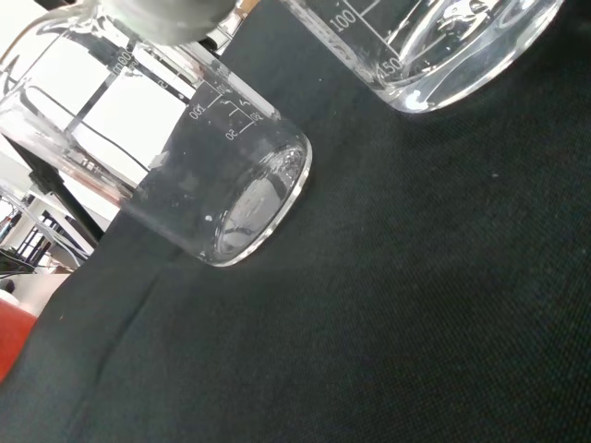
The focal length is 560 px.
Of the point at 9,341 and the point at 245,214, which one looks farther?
the point at 9,341

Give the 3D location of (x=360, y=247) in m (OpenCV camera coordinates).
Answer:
(0.017, 0.007, 0.150)

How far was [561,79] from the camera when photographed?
126 millimetres

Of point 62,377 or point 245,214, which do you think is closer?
point 245,214

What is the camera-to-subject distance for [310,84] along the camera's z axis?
273 millimetres

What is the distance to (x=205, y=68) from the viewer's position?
7.63 inches

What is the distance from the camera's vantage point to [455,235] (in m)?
0.123

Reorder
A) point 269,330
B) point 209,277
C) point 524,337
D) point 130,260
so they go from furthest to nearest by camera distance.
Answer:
point 130,260
point 209,277
point 269,330
point 524,337

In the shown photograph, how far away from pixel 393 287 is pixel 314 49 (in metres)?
0.207

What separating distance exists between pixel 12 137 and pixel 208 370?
0.319 ft

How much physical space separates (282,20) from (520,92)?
12.69 inches

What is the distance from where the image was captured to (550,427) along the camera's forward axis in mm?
82

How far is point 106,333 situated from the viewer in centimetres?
29.1

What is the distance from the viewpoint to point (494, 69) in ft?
0.482

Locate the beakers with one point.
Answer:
(222,184)

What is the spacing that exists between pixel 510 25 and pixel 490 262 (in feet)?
0.220

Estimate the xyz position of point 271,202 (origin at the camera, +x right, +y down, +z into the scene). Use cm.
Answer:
(-0.9, -0.7, 20.1)

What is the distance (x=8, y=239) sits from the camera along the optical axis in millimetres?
1997
